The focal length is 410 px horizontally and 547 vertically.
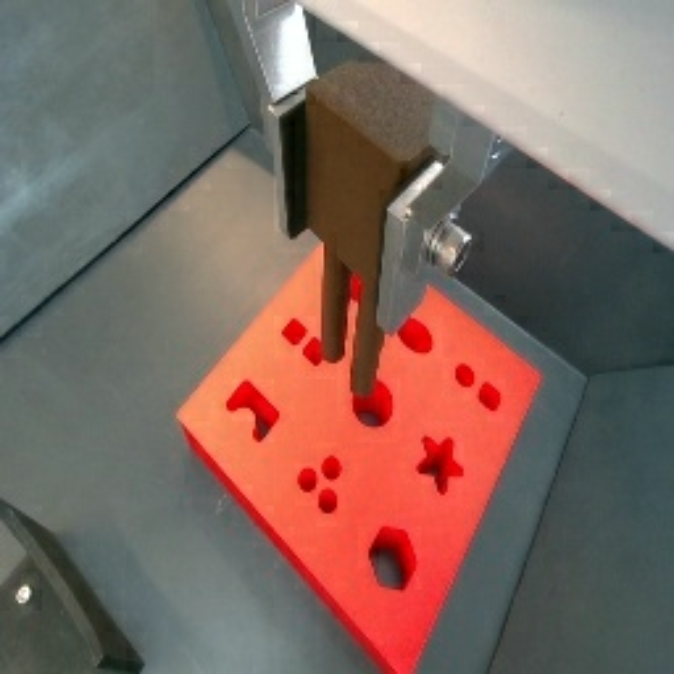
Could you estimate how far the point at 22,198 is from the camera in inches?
16.74

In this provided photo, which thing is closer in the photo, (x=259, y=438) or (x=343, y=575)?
(x=343, y=575)

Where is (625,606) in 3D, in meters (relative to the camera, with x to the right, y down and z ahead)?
(0.205, 0.140, 0.282)

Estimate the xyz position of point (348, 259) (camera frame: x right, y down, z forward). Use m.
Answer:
(0.007, -0.021, 0.148)

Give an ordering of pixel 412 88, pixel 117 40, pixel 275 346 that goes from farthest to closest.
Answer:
1. pixel 117 40
2. pixel 275 346
3. pixel 412 88

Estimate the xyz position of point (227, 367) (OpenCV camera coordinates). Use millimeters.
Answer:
(-89, 20, 360)

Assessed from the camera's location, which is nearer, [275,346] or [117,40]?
[275,346]

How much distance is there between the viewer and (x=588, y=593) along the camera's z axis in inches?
11.84

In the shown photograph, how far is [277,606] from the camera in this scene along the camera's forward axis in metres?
0.328

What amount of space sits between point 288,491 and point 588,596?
0.753 ft

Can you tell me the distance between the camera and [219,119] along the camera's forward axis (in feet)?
1.803

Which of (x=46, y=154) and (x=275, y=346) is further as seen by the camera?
(x=46, y=154)

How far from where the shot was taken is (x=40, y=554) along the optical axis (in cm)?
28.2

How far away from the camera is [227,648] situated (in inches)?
12.37

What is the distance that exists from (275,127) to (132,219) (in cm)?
41.9

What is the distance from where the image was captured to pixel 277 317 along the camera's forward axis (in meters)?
0.384

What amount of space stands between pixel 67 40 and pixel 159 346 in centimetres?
27.8

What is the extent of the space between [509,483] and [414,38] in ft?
1.209

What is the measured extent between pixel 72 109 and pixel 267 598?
1.437ft

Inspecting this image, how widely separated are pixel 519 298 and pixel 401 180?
1.219 ft

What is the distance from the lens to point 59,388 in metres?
0.398

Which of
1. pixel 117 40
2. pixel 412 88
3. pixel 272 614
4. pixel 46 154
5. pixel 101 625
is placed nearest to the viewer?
pixel 412 88

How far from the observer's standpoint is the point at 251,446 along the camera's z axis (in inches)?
13.03
